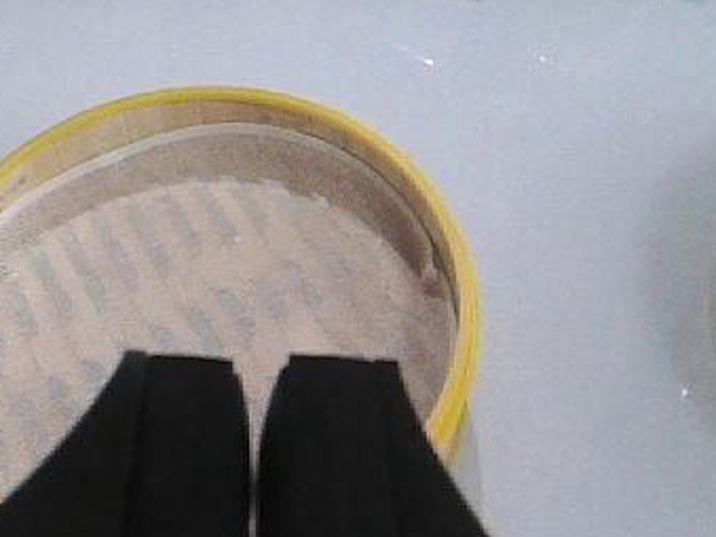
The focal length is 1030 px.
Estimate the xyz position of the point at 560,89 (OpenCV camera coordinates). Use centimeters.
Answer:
(10.5, -9.3, 54.9)

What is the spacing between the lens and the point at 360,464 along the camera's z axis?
0.318ft

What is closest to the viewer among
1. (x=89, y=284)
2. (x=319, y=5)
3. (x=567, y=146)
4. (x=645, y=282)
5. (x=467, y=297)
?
(x=467, y=297)

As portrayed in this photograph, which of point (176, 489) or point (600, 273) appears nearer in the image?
point (176, 489)

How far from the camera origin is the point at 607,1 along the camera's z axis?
0.586 m

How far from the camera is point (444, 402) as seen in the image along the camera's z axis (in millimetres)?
379

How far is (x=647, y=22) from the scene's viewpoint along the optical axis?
0.577 meters

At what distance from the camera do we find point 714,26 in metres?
0.575

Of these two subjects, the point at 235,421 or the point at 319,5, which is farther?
the point at 319,5

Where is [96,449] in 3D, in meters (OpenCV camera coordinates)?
(-0.023, 0.016, 0.092)

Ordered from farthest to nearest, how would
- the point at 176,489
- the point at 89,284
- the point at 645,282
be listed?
the point at 645,282, the point at 89,284, the point at 176,489

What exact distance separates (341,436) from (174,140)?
39.4 centimetres

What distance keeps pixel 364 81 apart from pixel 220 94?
0.367ft

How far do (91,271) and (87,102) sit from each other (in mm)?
133

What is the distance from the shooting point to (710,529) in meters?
0.417

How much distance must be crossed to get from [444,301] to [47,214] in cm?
18.3

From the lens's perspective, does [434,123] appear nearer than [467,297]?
No

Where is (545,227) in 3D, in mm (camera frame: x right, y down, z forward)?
(88, -20, 498)

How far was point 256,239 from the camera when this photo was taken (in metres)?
0.462

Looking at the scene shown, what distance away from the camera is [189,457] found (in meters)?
0.095

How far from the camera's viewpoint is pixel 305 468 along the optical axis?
0.314 ft

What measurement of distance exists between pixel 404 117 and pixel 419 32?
0.209ft
